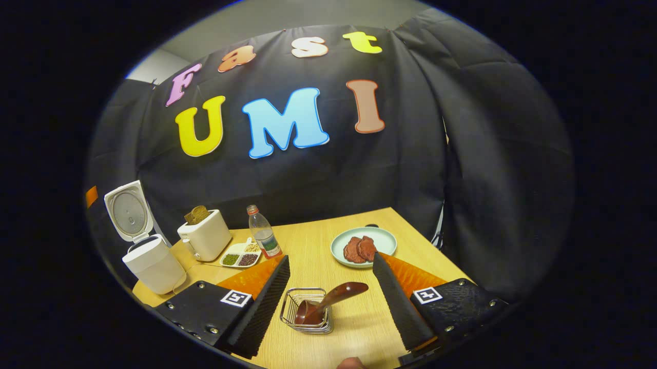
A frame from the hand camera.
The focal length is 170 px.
1. camera to the spot at pixel (264, 202) longer than camera to the spot at pixel (287, 300)?
Yes.
2. camera to the spot at pixel (303, 214) longer than camera to the spot at pixel (340, 252)?
Yes.
3. What distance is the spot at pixel (203, 114) from the camera at?
54.7 centimeters.
4. For this image, determine the depth of the spot at pixel (353, 120).
64.5 centimeters.
5. How far does the camera sit from the spot at pixel (392, 133)?
67.2 centimeters.
6. distance the spot at pixel (353, 120) and the spot at pixel (340, 252)
57.8 centimeters.
